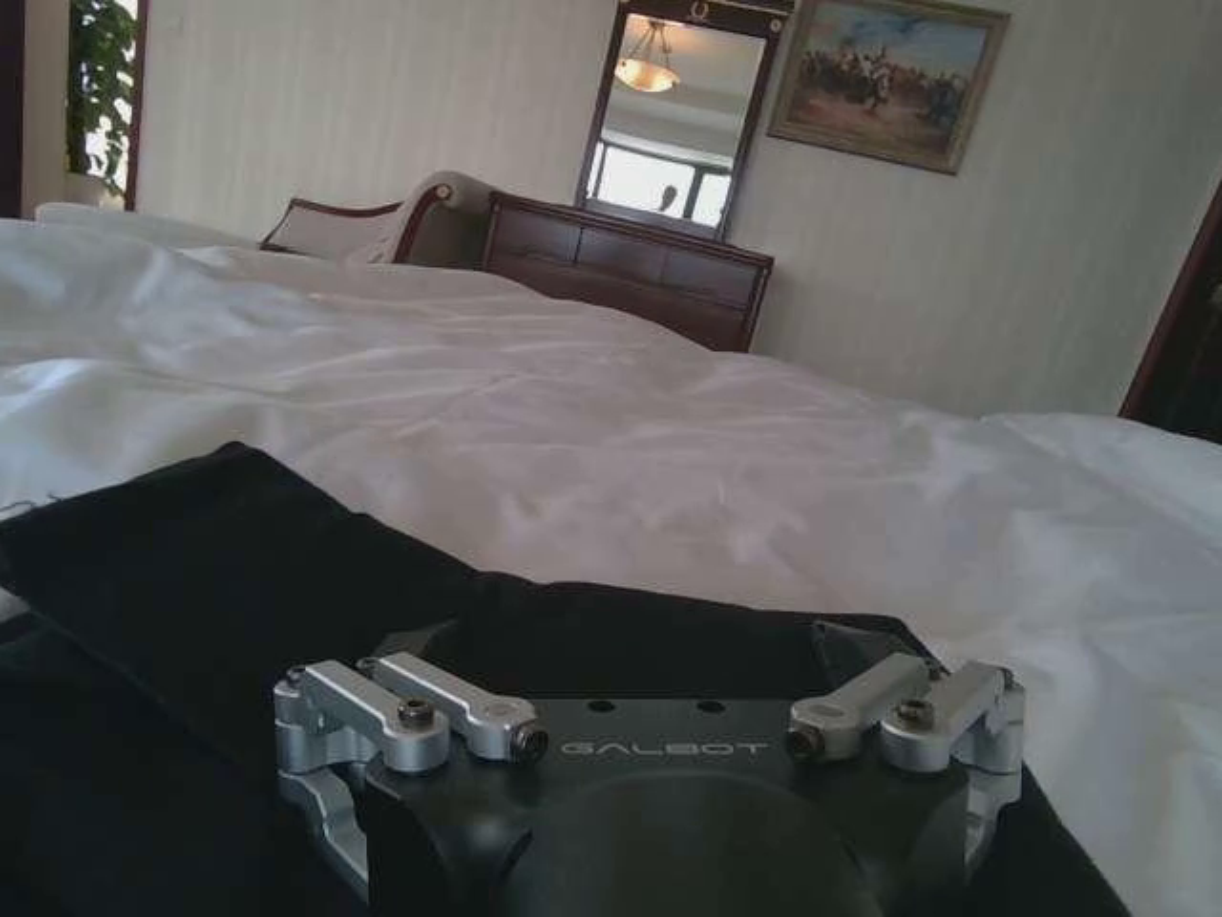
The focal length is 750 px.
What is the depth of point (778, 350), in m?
3.349
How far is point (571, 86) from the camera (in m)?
3.279
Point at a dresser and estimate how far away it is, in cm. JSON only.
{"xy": [694, 285], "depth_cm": 290.4}
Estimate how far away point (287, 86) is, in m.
3.523
